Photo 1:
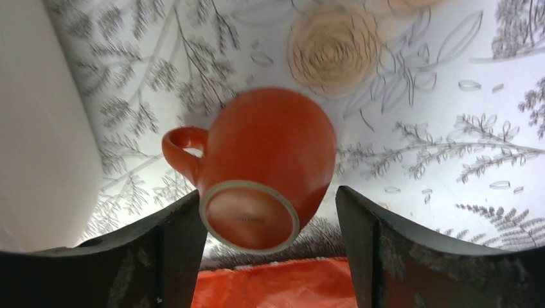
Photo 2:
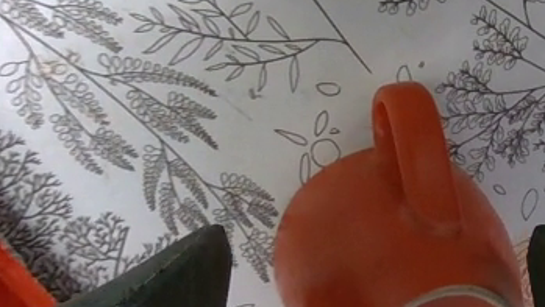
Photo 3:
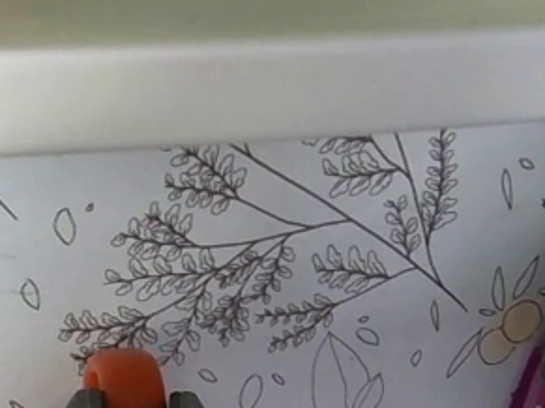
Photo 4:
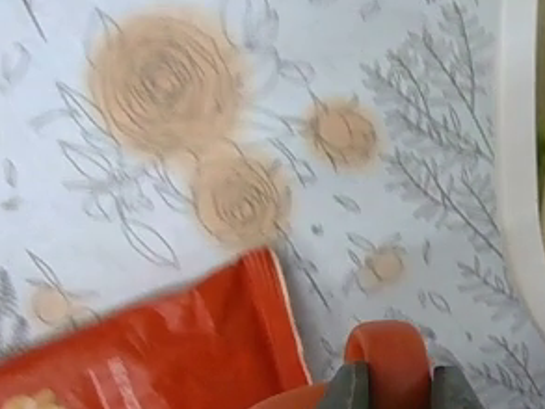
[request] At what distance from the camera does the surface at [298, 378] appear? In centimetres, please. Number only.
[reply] 25.7
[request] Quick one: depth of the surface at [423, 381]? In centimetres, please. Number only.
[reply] 13.8
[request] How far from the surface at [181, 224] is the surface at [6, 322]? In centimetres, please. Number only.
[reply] 6.3
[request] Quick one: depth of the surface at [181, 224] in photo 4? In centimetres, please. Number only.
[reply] 26.3
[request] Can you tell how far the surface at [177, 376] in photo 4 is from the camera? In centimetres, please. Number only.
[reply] 24.8
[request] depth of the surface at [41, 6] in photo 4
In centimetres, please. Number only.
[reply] 25.6
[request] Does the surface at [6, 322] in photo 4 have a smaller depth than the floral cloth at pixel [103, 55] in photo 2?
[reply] No
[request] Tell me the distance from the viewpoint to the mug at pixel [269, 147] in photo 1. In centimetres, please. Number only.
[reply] 10.5
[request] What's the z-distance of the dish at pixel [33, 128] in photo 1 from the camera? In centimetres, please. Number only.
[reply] 11.0
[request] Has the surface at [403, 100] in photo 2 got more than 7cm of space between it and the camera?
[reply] Yes
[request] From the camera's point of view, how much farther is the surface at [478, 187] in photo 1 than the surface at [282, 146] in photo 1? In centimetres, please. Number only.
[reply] 3.5
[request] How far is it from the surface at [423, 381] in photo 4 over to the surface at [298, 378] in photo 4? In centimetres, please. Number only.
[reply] 12.3
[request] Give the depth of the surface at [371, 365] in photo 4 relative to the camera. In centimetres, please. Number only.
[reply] 13.9
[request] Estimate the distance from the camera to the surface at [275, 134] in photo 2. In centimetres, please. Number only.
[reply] 18.1
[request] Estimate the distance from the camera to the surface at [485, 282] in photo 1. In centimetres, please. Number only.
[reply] 4.9
